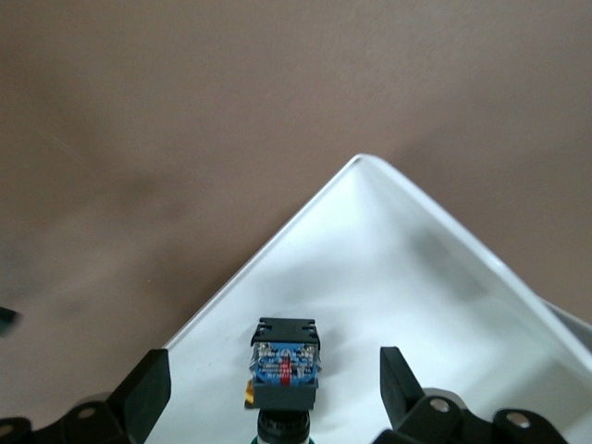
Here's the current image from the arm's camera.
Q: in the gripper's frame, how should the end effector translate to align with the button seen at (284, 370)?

Right by 0.004 metres; down by 0.016 metres.

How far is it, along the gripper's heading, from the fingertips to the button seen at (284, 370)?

~0.015 metres.

